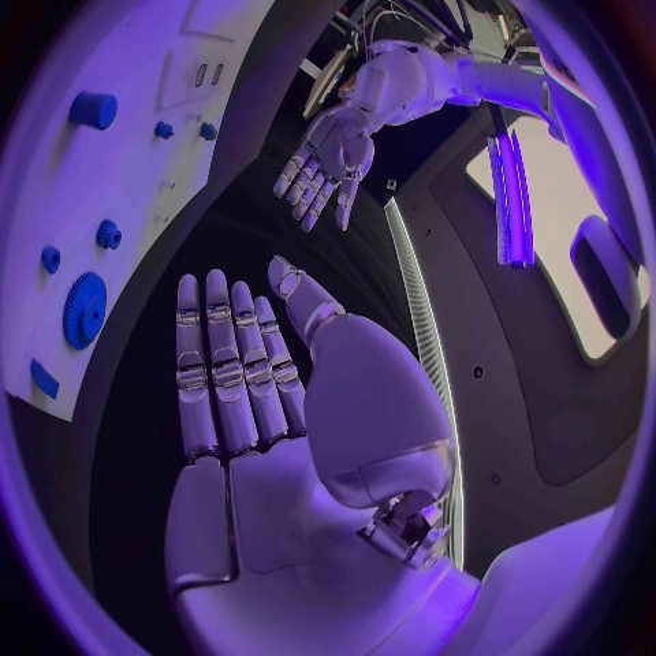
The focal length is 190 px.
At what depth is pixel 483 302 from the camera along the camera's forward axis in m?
1.131

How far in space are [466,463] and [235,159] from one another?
5.482 ft

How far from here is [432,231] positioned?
1.851 metres

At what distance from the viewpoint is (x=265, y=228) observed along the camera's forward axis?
2.537ft

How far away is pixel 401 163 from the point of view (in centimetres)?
241.6

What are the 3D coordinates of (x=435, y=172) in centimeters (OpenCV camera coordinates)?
(162.6, -180.7, 201.8)

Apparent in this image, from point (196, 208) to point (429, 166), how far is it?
127.52 inches

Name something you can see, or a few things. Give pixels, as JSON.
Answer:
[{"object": "gear", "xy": [86, 308]}]

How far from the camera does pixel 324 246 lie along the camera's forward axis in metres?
1.054

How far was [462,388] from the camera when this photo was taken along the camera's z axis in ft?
3.589

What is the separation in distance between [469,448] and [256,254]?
1.524 m

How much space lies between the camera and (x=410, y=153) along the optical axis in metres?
2.258

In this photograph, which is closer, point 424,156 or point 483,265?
point 483,265

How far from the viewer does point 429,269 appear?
69.17 inches

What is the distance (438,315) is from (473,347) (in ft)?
1.479

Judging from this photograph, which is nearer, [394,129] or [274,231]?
[274,231]

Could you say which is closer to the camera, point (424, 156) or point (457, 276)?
point (457, 276)

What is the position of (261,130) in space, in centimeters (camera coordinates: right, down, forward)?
(-20.0, -51.8, 45.1)
